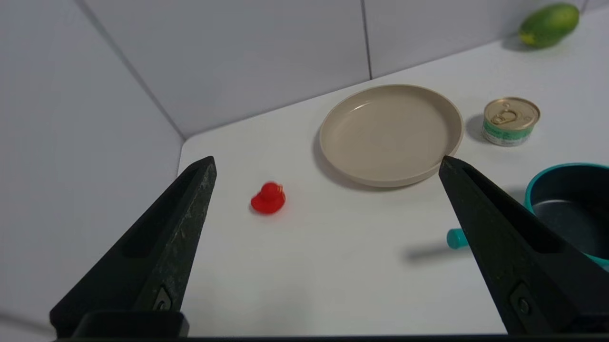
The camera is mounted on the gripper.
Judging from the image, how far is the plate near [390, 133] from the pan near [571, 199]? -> About 237 mm
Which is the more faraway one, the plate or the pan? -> The plate
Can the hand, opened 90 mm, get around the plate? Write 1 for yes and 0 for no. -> 0
